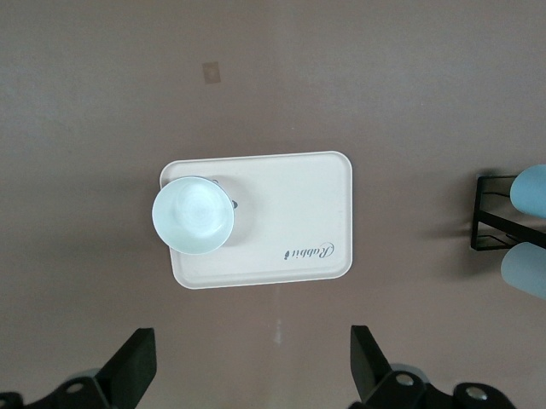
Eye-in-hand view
Which sits further from the lens, pixel <230, 180> or pixel <282, 371>? Answer in JSON.
Answer:
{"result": "pixel <282, 371>"}
is pixel <368, 38> more distant from the lens than pixel <176, 391>
Answer in JSON.
Answer:
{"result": false}
nearer the camera? pixel <364, 160> or pixel <424, 369>
Answer in JSON.
Answer:
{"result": "pixel <364, 160>"}
So how far away from us is pixel <323, 103> in this picture? [centimetres] Round it. Answer in JSON.
Answer:
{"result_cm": 51}
